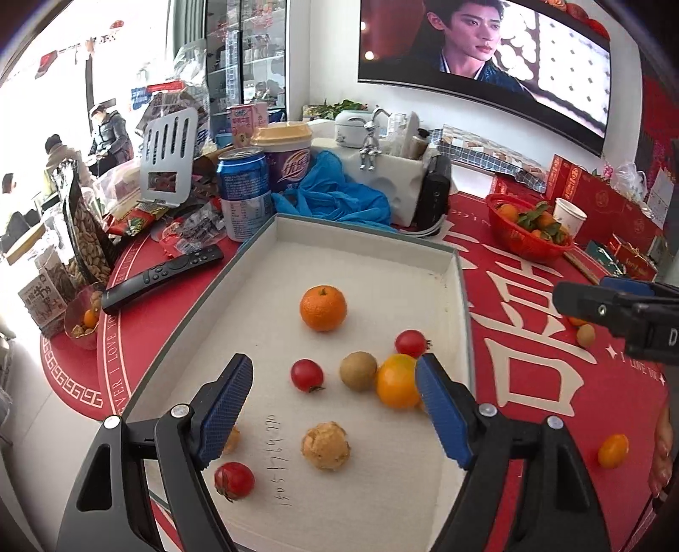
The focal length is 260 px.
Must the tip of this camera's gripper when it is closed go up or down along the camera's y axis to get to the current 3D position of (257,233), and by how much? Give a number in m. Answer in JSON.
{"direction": "up", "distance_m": 0.093}

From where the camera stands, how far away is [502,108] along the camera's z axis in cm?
111.5

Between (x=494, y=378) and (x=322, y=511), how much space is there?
0.17 meters

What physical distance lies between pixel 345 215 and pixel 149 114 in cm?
36.3

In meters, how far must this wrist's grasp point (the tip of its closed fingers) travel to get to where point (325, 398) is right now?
0.05

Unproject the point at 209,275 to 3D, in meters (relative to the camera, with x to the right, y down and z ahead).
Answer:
(-0.136, -0.016, 0.264)

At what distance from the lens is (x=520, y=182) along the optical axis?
1.16 meters

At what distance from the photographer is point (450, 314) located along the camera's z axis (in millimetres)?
221

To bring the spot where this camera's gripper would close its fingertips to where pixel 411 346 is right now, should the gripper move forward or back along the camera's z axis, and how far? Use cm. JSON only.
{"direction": "forward", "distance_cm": 5.1}

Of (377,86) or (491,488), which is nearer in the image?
(491,488)

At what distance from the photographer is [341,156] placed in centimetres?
31.0

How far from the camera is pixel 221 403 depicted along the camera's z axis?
0.08 metres

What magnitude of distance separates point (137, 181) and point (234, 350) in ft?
1.28

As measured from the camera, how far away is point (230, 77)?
5.251 ft

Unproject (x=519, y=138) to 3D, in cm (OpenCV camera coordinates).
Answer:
(128.7, -105.1, 122.7)

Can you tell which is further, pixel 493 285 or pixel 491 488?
pixel 493 285

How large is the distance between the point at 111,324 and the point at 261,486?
0.756ft

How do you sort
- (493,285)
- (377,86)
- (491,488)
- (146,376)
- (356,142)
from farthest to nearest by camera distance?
(377,86)
(356,142)
(493,285)
(146,376)
(491,488)

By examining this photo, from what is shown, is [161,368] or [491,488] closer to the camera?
[491,488]

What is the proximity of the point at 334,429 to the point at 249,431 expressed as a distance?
0.194 ft

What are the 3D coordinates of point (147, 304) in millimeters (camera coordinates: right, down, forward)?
(-200, 15, 229)

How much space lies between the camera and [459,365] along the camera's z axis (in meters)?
0.17

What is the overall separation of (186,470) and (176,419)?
22 mm

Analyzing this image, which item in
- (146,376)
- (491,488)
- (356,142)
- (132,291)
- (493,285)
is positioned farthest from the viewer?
(356,142)

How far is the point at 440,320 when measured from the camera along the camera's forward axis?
0.22 meters

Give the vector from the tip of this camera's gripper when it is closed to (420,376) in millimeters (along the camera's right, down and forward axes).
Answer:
(38, 3, -26)

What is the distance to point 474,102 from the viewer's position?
1233mm
